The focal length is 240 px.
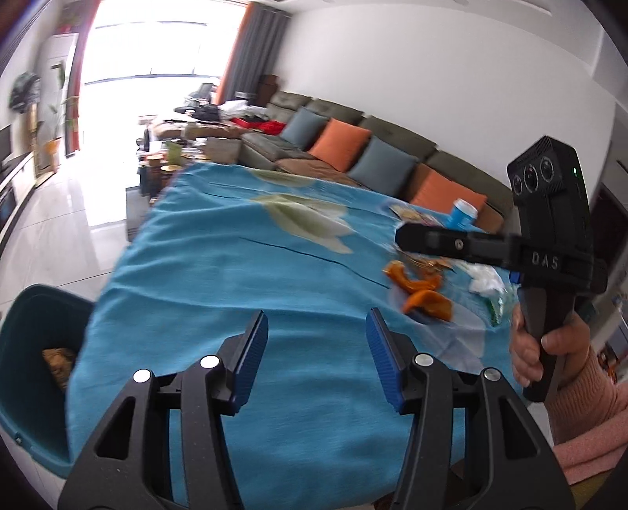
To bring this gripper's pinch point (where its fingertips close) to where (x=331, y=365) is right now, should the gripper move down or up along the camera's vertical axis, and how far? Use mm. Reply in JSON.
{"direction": "down", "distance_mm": 44}

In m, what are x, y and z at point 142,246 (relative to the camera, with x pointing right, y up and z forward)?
(-0.172, 0.007, 0.193)

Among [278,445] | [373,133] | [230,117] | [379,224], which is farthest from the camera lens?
[230,117]

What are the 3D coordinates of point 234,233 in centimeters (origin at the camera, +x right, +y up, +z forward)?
(-8.6, 2.1, 24.1)

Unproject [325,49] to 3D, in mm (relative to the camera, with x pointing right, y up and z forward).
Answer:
(108, 2486, 2164)

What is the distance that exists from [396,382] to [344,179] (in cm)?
169.7

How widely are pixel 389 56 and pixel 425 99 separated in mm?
652

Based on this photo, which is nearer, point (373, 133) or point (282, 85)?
point (373, 133)

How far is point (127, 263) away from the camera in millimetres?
174

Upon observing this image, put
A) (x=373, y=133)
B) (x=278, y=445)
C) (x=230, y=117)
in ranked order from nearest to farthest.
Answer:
1. (x=278, y=445)
2. (x=373, y=133)
3. (x=230, y=117)

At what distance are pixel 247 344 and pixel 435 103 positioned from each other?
7.052 ft

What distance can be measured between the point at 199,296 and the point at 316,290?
0.332 ft

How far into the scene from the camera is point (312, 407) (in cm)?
13.0

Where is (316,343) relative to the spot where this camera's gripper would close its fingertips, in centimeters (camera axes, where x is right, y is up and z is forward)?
(0.0, -3.1, 3.8)

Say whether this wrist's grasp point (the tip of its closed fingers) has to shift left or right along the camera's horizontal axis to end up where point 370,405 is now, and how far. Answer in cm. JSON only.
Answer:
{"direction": "right", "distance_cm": 3.7}

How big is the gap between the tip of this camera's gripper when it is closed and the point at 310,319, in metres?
0.057

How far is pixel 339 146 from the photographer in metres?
1.811

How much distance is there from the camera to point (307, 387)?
0.140 metres

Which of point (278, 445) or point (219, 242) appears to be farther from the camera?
point (219, 242)

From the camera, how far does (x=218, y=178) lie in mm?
338

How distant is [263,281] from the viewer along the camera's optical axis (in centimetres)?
20.3

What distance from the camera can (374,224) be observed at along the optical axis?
369 mm

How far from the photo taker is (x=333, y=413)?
130 mm

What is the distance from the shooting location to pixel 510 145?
1177mm

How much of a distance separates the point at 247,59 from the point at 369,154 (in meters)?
2.638

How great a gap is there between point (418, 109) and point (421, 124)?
15.5cm

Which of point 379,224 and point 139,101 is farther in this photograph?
point 139,101
